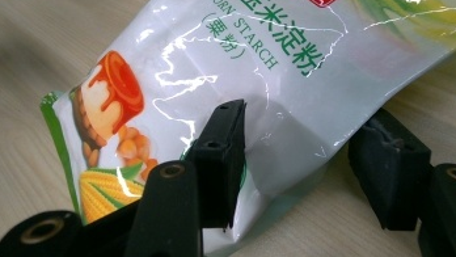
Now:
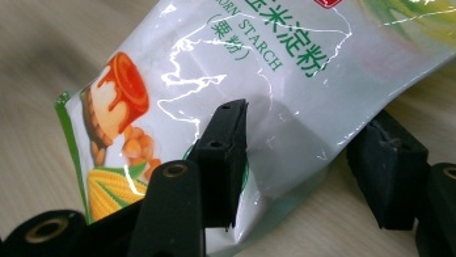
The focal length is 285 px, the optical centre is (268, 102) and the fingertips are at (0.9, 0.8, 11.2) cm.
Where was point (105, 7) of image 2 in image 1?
[77, 9]
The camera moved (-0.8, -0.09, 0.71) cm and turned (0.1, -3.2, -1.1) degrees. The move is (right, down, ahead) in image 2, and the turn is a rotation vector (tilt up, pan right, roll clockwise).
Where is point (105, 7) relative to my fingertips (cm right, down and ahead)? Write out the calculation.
In image 1: (77, 9)
Lens distortion: small
With the camera's turn undone = (77, 9) rotated by (-0.1, 3.2, 1.1) degrees = (101, 9)
Disparity in x = 101 − 105 = -4 px, too small to triangulate
Estimated depth ≈ 21.9 cm
Right of the camera ≈ -12.7 cm
Down from the camera ≈ -7.3 cm
From the fingertips = (right, down, depth) − fingertips = (-12.7, -7.3, 21.9) − (0.9, 0.8, 11.2) = (-13.6, -8.1, 10.7) cm
Between the fingers? no
